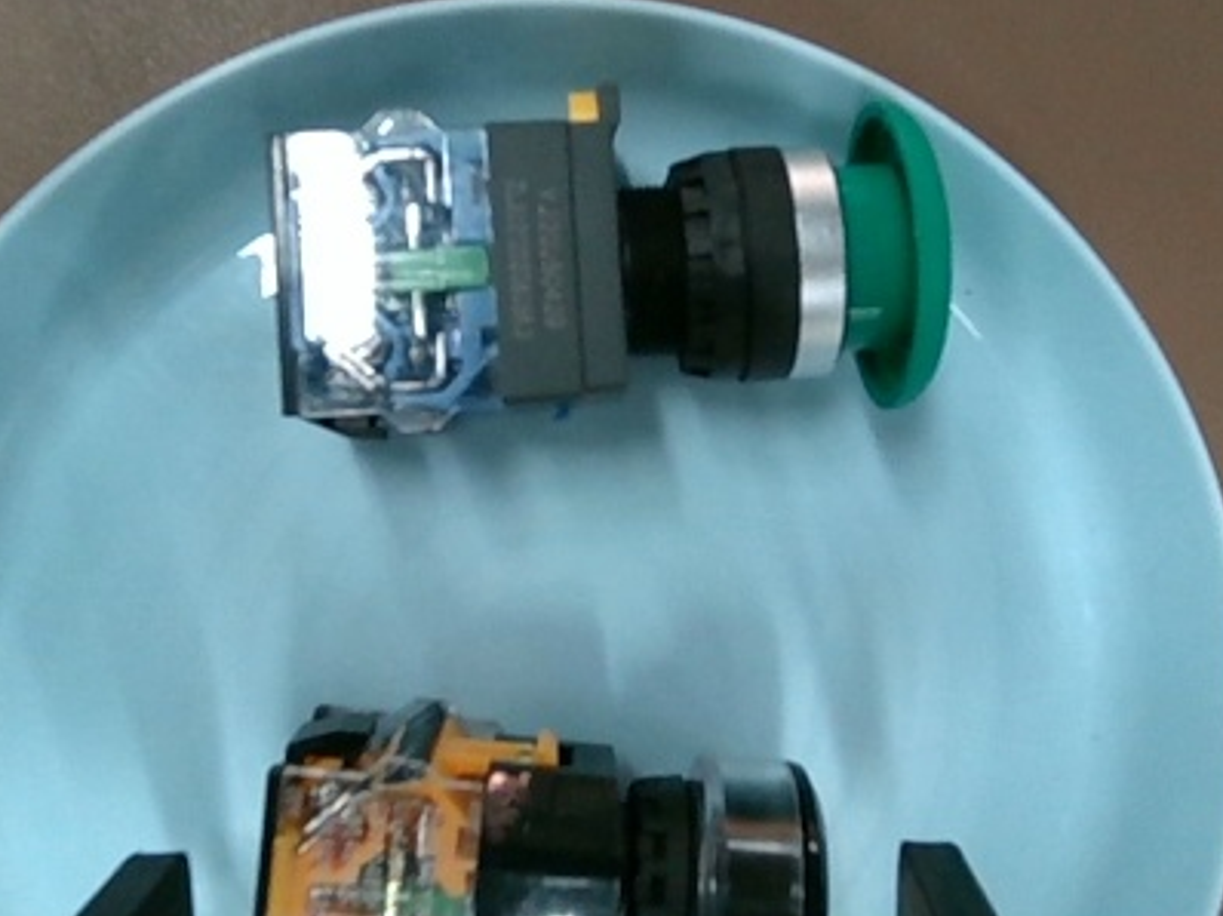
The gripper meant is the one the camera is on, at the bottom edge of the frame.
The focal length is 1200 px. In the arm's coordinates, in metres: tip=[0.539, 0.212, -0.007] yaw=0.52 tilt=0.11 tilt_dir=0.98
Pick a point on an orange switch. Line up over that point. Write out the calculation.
Orange switch: at (526, 905)
Going straight down, the gripper lands at: (552, 872)
Gap right in the image ≈ -0.004 m
Gap up in the image ≈ 0.006 m (measured in the arm's xy plane; from this camera angle, the point appears below the landing spot)
Image right, in the arm's axes = (cos(yaw), sin(yaw)) = (cos(0.52), sin(0.52)) = (0.868, 0.497)
Image up, in the arm's axes = (-sin(yaw), cos(yaw)) = (-0.497, 0.868)
Move = gap right · image right + gap up · image up = -0.004 · (0.868, 0.497) + 0.006 · (-0.497, 0.868) = (-0.006, 0.003) m
New position = tip + move = (0.539, 0.212) + (-0.006, 0.003) = (0.533, 0.215) m
Length of the move = √((-0.006)² + 0.003²) = 0.007 m
Lined up already (within 0.02 m)? 0.007 < 0.02, so yes
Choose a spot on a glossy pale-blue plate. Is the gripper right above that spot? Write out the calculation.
Glossy pale-blue plate: at (4, 471)
Going straight down, the gripper lands at: (552, 872)
Gap right in the image ≈ -0.071 m
Gap up in the image ≈ 0.058 m
Image right, in the arm's axes = (cos(yaw), sin(yaw)) = (cos(0.52), sin(0.52)) = (0.868, 0.497)
Image up, in the arm's axes = (-sin(yaw), cos(yaw)) = (-0.497, 0.868)
Move = gap right · image right + gap up · image up = -0.071 · (0.868, 0.497) + 0.058 · (-0.497, 0.868) = (-0.090, 0.015) m
New position = tip + move = (0.539, 0.212) + (-0.090, 0.015) = (0.449, 0.227) m
Length of the move = √((-0.090)² + 0.015²) = 0.091 m
Lined up (within 0.02 m)? 0.091 ≥ 0.02, so no
